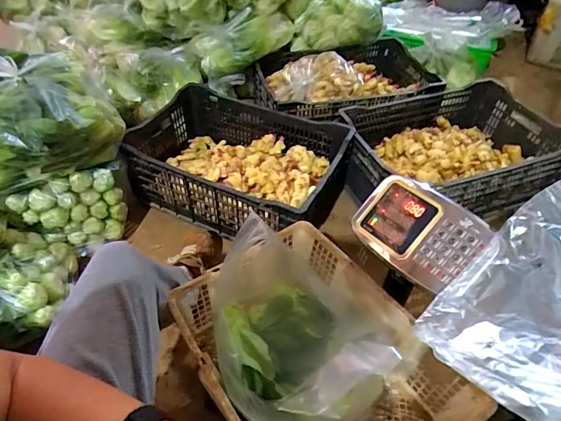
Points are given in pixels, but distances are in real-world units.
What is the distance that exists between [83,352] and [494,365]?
1.791 ft

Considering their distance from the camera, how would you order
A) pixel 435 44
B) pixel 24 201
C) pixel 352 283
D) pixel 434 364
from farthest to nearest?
pixel 435 44, pixel 24 201, pixel 352 283, pixel 434 364

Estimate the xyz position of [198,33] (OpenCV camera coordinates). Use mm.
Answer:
(-295, -634, 1380)

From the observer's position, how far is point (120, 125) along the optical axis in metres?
1.02

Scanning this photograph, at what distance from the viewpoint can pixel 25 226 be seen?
96.9 centimetres

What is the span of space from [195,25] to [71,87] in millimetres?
608

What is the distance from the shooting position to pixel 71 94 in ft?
2.91

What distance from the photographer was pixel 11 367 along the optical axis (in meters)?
0.32

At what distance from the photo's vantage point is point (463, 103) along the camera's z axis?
137.5cm

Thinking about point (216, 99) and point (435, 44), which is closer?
point (216, 99)

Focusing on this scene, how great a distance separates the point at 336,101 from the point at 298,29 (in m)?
0.38

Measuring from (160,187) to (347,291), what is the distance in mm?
644

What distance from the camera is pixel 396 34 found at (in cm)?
169.9

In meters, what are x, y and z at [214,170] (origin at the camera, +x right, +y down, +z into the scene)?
(-0.200, -0.121, 1.167)

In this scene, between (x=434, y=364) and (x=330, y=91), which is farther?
(x=330, y=91)

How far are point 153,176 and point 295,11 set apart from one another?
863 mm

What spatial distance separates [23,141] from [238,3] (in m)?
0.96

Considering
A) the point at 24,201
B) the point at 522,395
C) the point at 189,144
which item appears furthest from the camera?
the point at 189,144

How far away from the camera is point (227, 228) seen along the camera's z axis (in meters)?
1.13

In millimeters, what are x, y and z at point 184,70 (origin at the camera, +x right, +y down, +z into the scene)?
(-339, -492, 1350)

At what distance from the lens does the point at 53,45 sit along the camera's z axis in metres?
1.66

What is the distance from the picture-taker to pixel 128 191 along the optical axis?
1236mm

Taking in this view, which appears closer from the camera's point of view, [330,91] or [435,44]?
[330,91]
